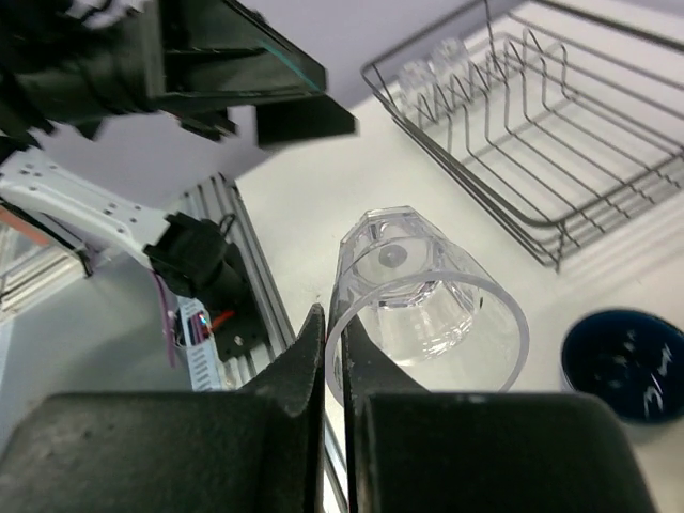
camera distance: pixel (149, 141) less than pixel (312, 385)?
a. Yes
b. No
b. No
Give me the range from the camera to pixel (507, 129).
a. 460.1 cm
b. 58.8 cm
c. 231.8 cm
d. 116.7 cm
b. 58.8 cm
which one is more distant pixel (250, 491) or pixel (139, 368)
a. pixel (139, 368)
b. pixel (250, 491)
a. pixel (139, 368)
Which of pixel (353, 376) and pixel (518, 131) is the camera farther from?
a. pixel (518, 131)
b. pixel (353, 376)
a. pixel (518, 131)
